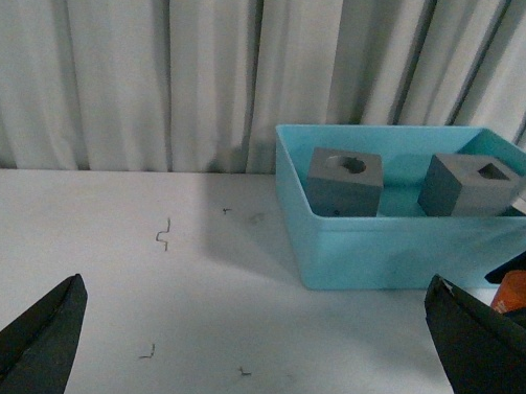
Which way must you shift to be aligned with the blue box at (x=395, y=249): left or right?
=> right
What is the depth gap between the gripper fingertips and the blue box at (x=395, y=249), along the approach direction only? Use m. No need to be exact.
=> around 0.26 metres
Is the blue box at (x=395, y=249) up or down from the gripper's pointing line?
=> down
